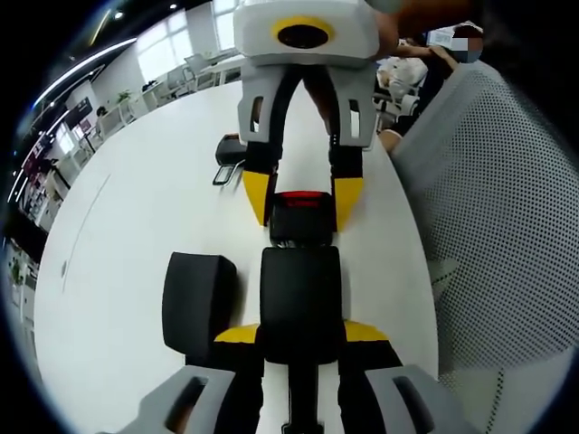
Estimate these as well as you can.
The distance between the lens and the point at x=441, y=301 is 14 cm.
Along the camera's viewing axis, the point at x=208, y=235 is 17 cm out.
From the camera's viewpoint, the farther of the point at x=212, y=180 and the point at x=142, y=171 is the point at x=142, y=171.
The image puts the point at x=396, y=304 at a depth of 13 cm.
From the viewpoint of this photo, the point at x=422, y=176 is 19 cm away.
